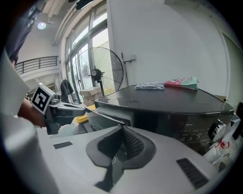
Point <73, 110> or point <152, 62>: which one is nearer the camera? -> Point <73, 110> is closer.
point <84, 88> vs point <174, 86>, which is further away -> Point <84, 88> is further away.
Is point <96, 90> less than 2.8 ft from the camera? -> No
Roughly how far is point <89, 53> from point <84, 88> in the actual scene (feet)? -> They're about 4 ft apart.
